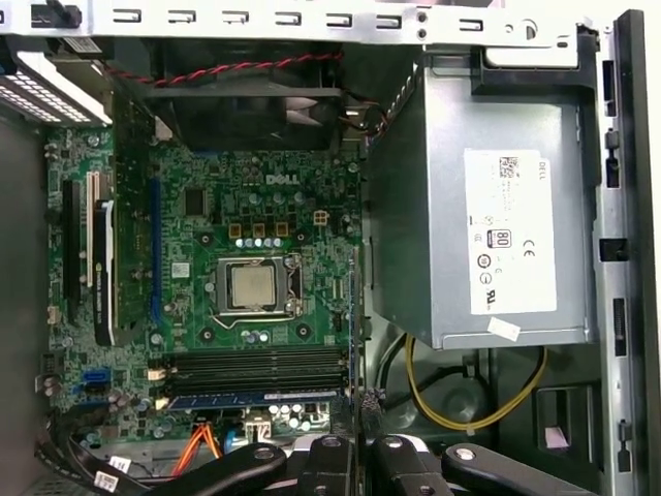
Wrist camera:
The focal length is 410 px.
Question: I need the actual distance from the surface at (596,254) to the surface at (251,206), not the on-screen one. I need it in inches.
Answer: I'd say 9.2 in.

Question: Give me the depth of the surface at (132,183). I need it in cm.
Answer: Approximately 27.3 cm.

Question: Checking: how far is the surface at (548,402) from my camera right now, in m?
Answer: I'd estimate 0.199 m.

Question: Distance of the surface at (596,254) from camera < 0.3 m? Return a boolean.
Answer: true

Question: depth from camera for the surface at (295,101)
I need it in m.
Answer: About 0.223 m.

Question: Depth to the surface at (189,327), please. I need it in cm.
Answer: That's 32.0 cm.

